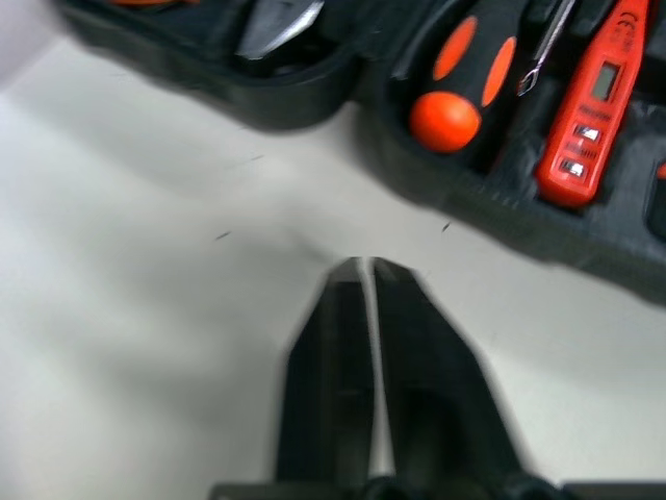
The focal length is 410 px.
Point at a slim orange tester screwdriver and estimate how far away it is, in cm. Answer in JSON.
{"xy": [569, 172], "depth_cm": 11.5}
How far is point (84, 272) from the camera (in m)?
0.125
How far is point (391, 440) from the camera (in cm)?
6.8
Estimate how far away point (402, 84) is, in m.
0.126
